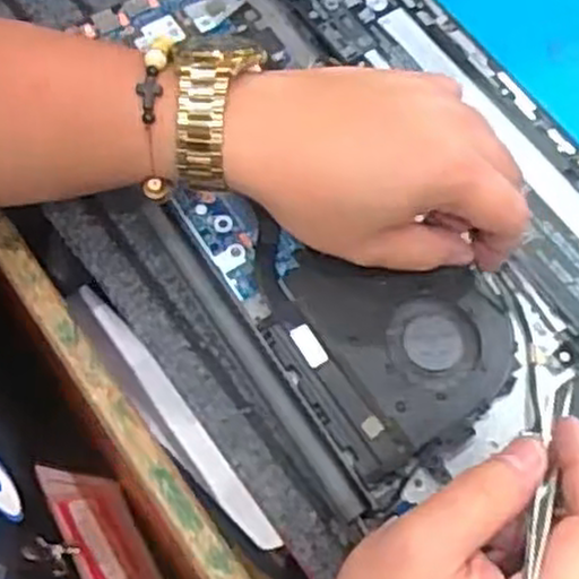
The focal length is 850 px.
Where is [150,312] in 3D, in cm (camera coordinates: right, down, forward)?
(-7.3, 1.2, 44.5)

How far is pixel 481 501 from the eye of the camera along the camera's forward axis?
344mm

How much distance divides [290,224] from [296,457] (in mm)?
113

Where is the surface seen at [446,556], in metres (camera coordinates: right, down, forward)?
(0.057, 0.097, 0.335)

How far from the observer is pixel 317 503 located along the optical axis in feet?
1.36

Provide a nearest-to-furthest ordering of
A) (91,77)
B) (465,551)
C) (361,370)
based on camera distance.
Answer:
(465,551), (91,77), (361,370)

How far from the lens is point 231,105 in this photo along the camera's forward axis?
0.36 m

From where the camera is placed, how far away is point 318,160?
0.36m

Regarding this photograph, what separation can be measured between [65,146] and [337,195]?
130 mm

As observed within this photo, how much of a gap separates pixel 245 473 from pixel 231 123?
17.0cm

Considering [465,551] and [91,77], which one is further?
[91,77]

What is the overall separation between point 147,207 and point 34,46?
0.356 feet

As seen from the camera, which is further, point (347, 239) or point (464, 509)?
point (347, 239)

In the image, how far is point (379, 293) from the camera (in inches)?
17.46

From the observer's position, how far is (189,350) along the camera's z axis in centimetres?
43.8

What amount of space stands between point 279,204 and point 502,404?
0.15 metres

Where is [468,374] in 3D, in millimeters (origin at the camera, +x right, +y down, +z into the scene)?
(87, 40, 432)

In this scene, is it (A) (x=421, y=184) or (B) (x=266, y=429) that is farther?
(B) (x=266, y=429)

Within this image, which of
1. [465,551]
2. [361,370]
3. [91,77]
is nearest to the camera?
[465,551]

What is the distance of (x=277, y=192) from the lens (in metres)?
0.38

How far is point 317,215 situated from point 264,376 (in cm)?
9.4

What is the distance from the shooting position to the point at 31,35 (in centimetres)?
38.3

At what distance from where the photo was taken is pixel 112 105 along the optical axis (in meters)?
0.37
